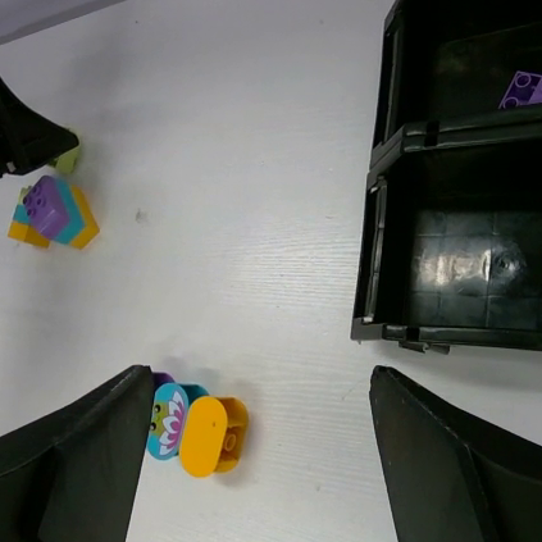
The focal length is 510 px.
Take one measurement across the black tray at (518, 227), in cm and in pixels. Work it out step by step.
Physical span ~ 12.4 cm
Opposite edges: (513, 110), (513, 346)
Span in the image = 346 - 110 = 236 px
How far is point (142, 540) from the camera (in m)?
0.440
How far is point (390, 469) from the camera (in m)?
0.126
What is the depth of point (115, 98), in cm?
54.8
